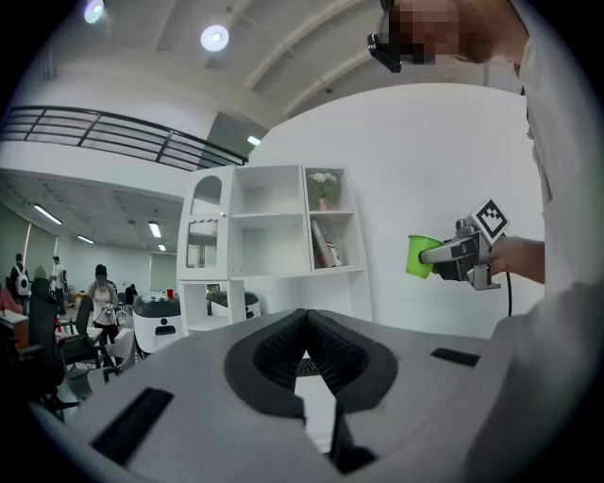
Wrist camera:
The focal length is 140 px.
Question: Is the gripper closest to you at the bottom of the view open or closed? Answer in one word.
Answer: Open

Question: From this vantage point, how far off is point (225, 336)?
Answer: 6.6 centimetres

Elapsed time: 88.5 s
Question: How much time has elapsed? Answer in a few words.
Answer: 88.5 seconds

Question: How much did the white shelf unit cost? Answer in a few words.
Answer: Can't tell from the photo.

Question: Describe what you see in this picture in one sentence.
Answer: In a large white indoor space, a person on the right uses a hand-held gripper to hold a green cup near a white shelf unit, with another gripper's jaws in the foreground and people and chairs in the background.

